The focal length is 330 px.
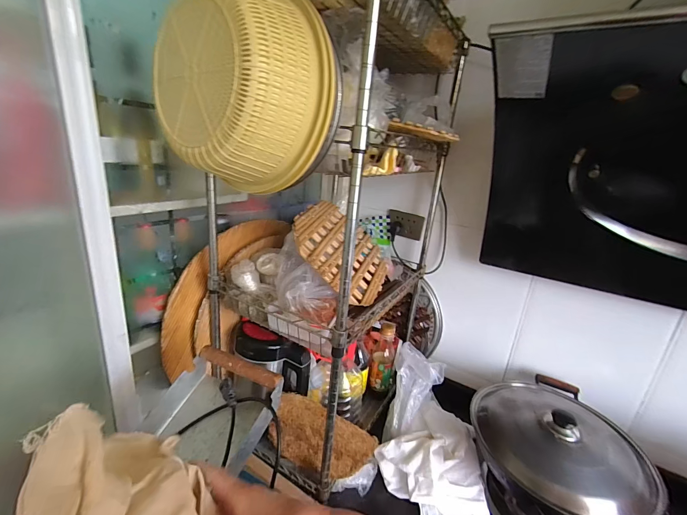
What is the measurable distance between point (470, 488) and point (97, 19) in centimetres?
114.6

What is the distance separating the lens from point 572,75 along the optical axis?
2.661ft

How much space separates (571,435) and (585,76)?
2.692 feet

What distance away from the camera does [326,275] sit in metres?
0.68

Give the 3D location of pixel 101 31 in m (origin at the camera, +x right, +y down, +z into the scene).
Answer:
(-0.403, -0.376, 0.545)

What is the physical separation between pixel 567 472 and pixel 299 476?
1.774 feet

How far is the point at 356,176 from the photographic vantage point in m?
0.48

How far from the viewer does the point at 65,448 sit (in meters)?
0.23

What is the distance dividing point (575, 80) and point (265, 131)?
2.727ft

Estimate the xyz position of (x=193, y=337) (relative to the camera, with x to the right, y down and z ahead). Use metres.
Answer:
(-0.342, 0.181, 0.743)

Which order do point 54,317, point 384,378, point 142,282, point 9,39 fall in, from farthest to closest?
point 384,378
point 142,282
point 54,317
point 9,39

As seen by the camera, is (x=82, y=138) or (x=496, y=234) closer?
(x=82, y=138)

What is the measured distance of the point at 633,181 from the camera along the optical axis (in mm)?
1005

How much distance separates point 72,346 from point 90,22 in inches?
21.04

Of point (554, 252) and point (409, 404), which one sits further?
point (554, 252)

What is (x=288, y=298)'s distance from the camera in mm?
625

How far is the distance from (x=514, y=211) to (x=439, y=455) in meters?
0.81

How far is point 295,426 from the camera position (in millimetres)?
753

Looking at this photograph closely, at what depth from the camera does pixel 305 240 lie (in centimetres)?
68.8

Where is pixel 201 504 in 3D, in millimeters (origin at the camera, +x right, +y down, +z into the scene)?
(-129, 225, 299)

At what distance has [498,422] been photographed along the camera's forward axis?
0.72m

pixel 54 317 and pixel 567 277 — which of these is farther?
pixel 567 277

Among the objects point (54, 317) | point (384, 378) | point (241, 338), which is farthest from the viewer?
point (384, 378)
